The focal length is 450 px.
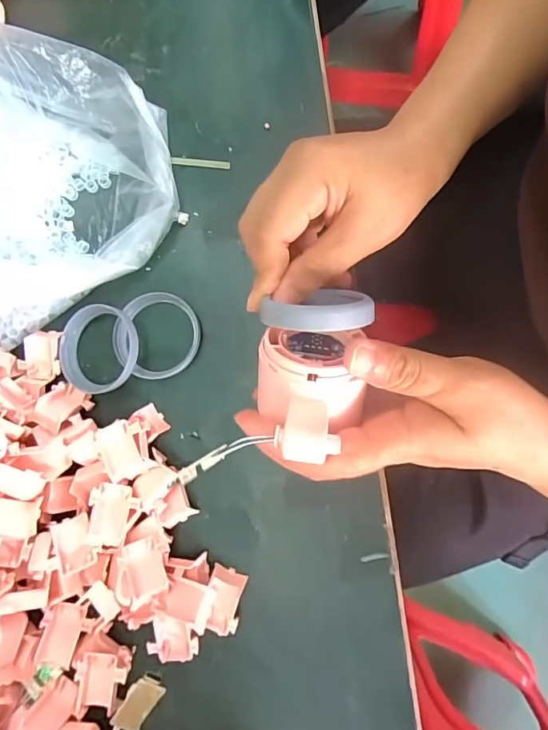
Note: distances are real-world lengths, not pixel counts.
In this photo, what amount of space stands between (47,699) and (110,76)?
399mm

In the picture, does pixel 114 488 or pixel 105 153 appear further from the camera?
pixel 105 153

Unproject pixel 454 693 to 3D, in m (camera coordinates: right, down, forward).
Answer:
(0.353, 0.623, 0.999)

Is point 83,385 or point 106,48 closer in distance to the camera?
point 83,385

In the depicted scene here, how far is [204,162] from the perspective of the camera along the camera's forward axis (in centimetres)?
32.4

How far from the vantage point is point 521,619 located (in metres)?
1.038

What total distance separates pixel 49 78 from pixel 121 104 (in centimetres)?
4.9

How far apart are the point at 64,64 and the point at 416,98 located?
0.241 meters

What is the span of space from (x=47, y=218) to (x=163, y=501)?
0.218 meters

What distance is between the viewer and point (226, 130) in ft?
1.060

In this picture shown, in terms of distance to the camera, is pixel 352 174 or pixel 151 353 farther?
pixel 151 353

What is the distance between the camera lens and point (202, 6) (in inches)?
12.92

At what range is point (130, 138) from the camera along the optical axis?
12.53 inches

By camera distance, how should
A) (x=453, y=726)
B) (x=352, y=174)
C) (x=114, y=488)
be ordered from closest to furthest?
(x=352, y=174) → (x=114, y=488) → (x=453, y=726)

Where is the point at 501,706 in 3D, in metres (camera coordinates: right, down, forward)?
(0.435, 0.634, 0.980)

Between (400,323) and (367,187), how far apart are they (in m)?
0.298

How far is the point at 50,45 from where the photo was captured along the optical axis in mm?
278

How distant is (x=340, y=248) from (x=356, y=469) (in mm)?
108

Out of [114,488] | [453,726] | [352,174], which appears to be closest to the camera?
[352,174]

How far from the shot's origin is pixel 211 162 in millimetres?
324

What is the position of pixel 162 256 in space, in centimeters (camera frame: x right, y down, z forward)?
(-8.2, -8.2, 32.5)

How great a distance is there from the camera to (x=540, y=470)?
23.6 cm

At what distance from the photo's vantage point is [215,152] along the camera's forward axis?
32.2 centimetres
